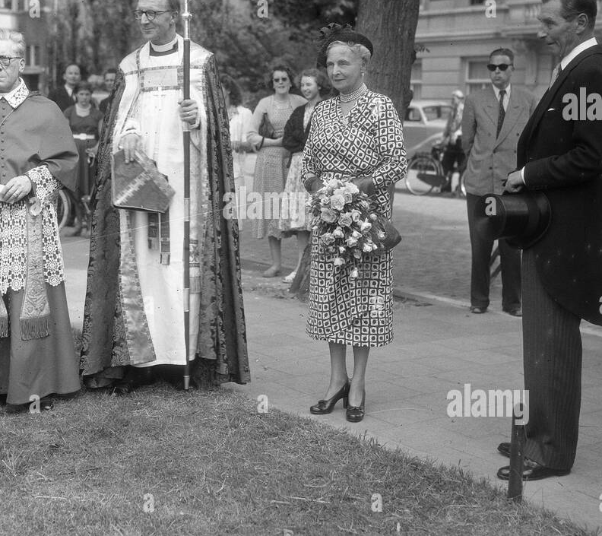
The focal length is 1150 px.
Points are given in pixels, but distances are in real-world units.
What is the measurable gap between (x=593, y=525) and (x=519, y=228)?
49.9 inches

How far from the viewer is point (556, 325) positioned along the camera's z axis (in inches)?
200

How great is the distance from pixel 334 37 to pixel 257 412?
2033 mm

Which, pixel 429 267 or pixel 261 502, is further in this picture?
pixel 429 267

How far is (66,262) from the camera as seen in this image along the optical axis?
36.7 ft

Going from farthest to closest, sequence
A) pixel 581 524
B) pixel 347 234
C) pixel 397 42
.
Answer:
pixel 397 42
pixel 347 234
pixel 581 524

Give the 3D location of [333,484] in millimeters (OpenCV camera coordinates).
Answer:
(140, 943, 5026)

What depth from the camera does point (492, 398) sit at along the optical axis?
643 cm

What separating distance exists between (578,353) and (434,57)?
26815mm

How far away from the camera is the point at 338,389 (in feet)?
20.5

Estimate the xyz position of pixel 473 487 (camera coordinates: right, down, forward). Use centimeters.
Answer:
(74, 94, 496)

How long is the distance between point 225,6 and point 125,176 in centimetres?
2927

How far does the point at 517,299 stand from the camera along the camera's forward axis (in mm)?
9304

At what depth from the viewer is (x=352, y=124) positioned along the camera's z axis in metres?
5.95

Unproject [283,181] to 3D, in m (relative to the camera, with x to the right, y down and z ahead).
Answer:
(-0.17, -0.82, 10.86)

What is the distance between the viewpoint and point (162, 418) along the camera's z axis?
6.06 meters

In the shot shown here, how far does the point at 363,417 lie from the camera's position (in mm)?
6084

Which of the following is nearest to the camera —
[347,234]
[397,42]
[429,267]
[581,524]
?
[581,524]

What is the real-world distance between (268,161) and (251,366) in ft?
12.7

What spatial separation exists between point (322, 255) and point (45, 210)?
155cm

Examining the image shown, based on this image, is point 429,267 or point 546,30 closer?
point 546,30

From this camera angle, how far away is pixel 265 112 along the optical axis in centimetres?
1078

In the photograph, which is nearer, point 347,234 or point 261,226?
point 347,234
